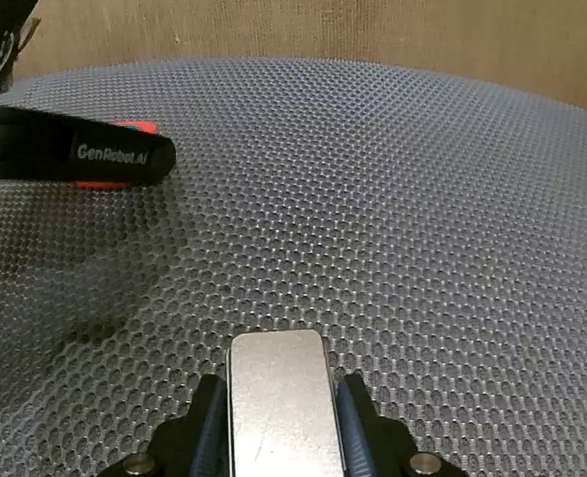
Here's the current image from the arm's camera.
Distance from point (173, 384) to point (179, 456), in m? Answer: 0.053
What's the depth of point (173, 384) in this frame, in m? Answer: 0.130
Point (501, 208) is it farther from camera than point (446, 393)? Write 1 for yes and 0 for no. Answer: 1
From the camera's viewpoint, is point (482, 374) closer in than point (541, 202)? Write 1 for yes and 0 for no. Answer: 1
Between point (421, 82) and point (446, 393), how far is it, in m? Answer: 0.243
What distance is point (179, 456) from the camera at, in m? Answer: 0.079
